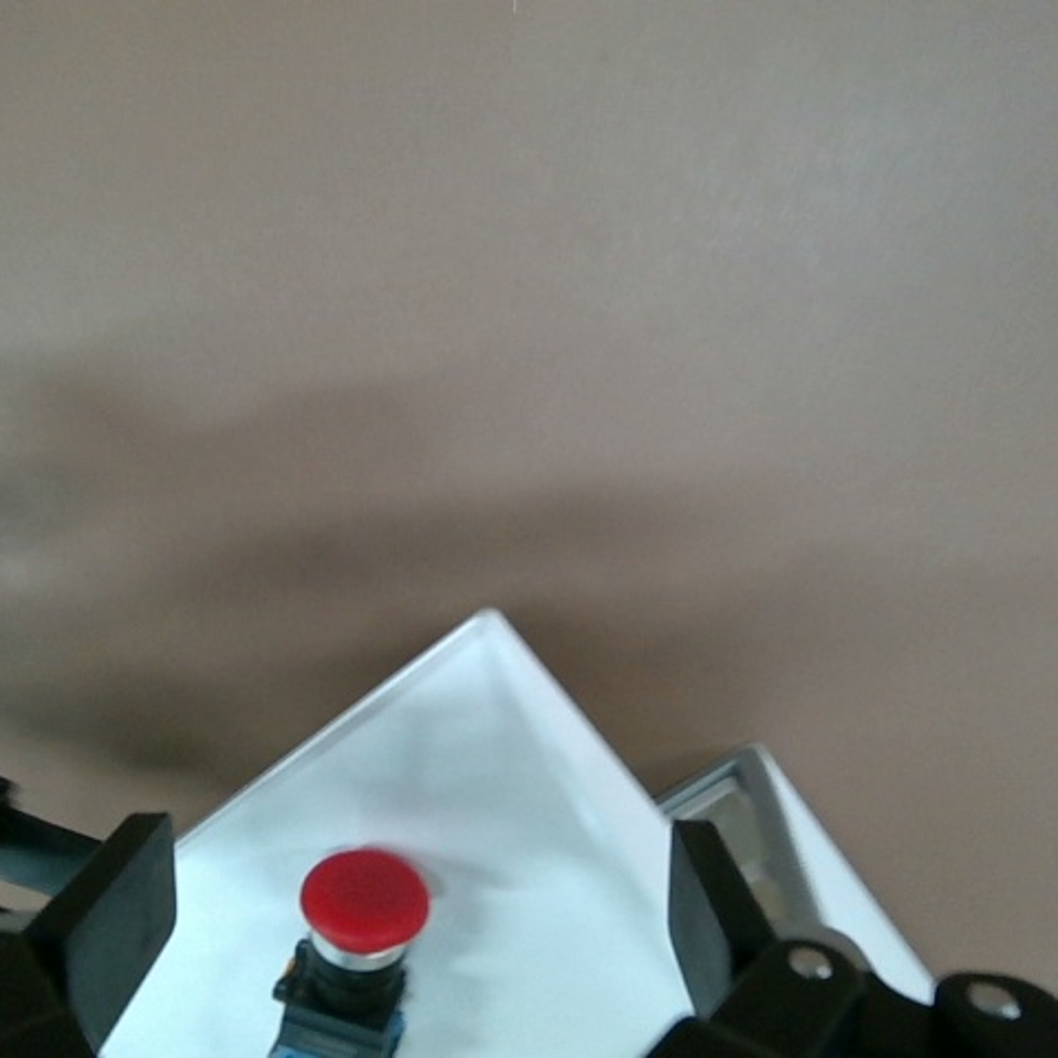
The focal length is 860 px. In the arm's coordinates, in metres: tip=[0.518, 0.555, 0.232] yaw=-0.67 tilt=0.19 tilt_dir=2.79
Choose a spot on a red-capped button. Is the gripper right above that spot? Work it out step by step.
Red-capped button: at (364, 902)
Where the gripper would land: (502, 679)
Error right in the image ≈ -0.038 m
Error up in the image ≈ -0.063 m
Image right, in the arm's axes = (cos(yaw), sin(yaw)) = (cos(-0.67), sin(-0.67)) = (0.784, -0.621)
Image up, in the arm's axes = (-sin(yaw), cos(yaw)) = (0.621, 0.784)
Move = error right * image right + error up * image up = -0.038 * (0.784, -0.621) + (-0.063) * (0.621, 0.784) = (-0.069, -0.026) m
Goal = tip + move = (0.518, 0.555) + (-0.069, -0.026) = (0.449, 0.529) m
Distance to move = sqrt((-0.069)^2 + (-0.026)^2) = 0.074 m
Lined up (within 0.02 m)? 0.074 >= 0.02, so no
